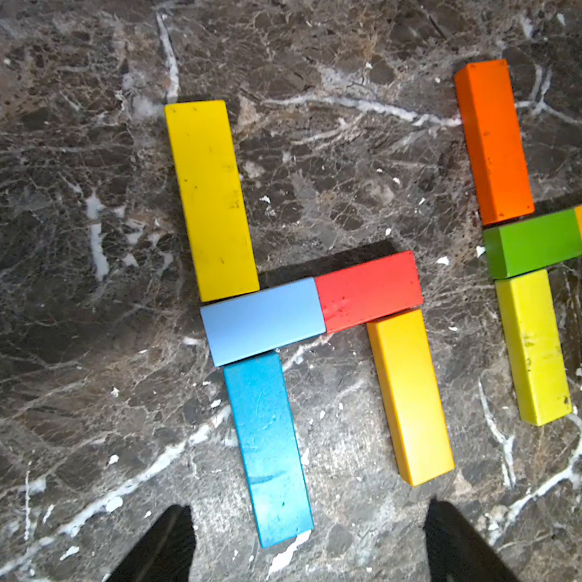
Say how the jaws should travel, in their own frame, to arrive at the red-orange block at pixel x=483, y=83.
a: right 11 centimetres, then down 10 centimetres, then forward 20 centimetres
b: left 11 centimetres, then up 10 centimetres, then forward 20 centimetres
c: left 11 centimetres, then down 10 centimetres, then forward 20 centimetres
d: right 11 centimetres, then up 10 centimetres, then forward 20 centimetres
d: right 11 centimetres, then up 10 centimetres, then forward 20 centimetres
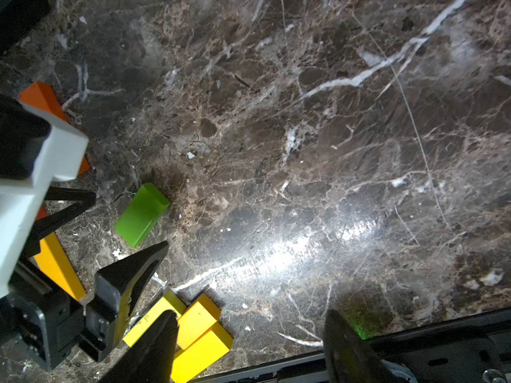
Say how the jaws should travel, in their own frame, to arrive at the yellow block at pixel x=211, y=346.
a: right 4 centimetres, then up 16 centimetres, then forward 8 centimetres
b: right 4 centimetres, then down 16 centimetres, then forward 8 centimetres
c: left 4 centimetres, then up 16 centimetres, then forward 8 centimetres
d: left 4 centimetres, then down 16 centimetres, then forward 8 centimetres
d: left 4 centimetres, then down 16 centimetres, then forward 8 centimetres
